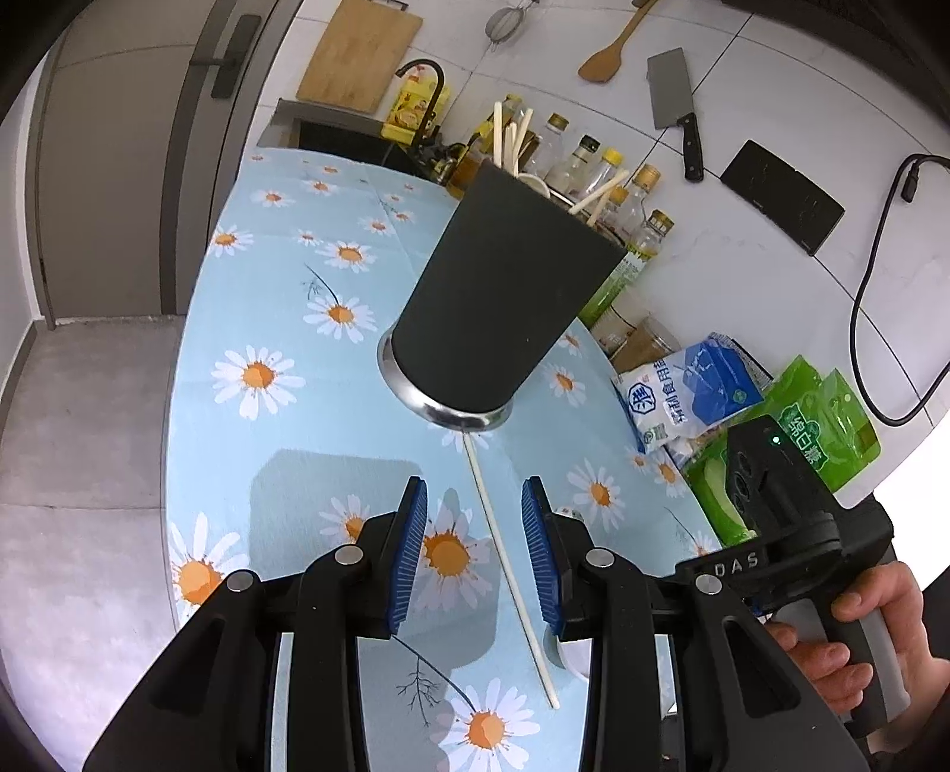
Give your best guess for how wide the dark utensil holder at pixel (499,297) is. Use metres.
0.098 m
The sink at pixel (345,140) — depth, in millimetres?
817 mm
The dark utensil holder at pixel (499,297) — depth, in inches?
7.9 in
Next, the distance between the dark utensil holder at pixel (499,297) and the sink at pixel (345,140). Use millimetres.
1001 mm
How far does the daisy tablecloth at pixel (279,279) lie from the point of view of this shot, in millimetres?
272 mm
